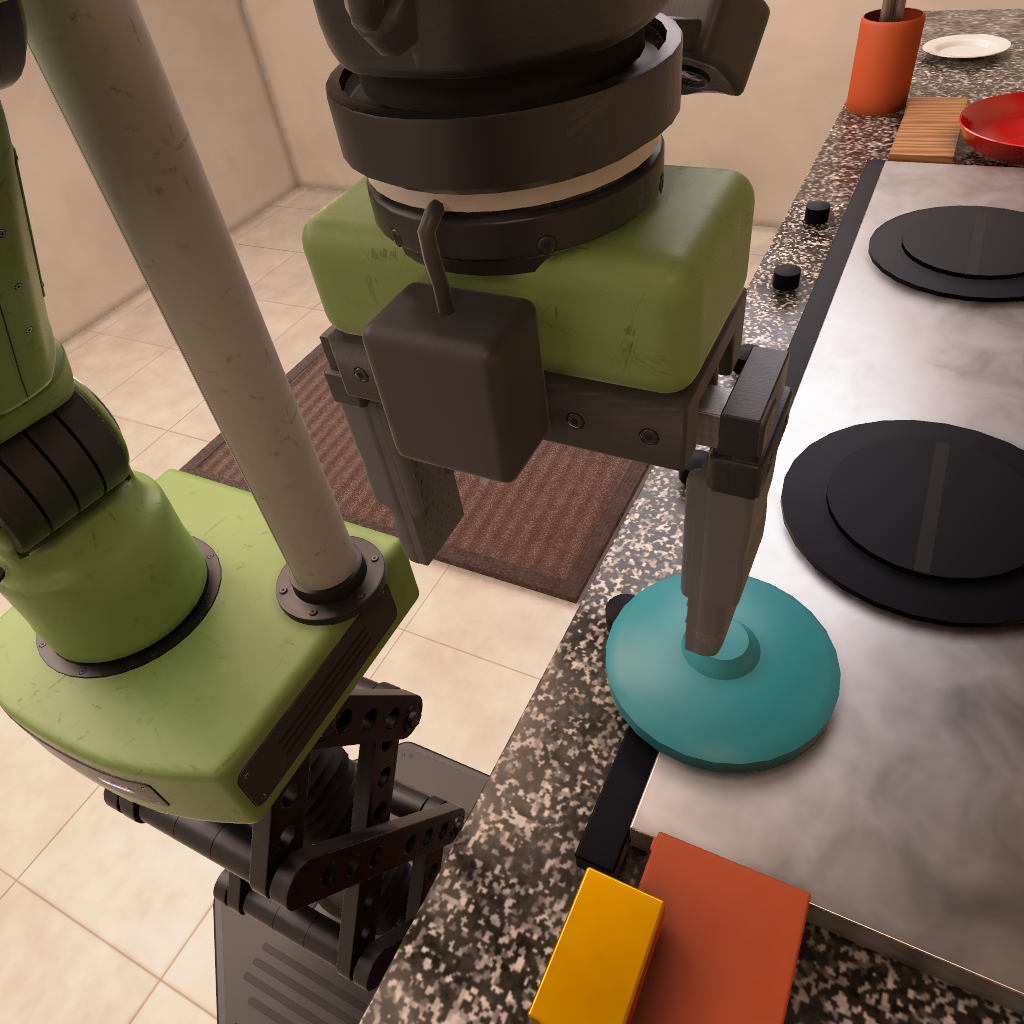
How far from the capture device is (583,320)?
15.2 cm

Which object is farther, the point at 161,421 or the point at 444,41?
the point at 161,421

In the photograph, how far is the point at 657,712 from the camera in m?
0.562

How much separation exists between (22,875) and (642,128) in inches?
76.19

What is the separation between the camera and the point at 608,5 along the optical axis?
11.9 centimetres

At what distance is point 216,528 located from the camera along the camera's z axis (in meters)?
0.675

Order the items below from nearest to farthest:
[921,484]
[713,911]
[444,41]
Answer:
[444,41], [713,911], [921,484]

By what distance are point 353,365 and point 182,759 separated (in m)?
0.421

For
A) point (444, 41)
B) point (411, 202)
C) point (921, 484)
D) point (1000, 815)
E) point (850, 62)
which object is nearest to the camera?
point (444, 41)

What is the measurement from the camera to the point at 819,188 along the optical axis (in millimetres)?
1267

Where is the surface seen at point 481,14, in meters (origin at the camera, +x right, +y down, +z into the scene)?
(-0.005, -0.075, 0.113)

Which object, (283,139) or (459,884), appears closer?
(459,884)

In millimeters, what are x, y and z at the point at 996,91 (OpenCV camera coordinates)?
(948, -823, 1473)

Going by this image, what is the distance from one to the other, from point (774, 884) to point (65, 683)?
52.1 centimetres

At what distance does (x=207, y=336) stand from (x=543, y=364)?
0.321m

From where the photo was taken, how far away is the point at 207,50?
11.343ft

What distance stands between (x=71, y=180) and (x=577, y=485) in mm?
2515

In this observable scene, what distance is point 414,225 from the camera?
14.6 centimetres

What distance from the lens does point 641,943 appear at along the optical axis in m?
0.419

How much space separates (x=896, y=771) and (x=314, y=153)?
420.6 cm

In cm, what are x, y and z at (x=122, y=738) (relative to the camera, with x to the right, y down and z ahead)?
(-27.5, 16.0, 53.1)

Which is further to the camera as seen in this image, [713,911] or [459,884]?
[459,884]

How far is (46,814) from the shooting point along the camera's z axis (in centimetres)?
164.3
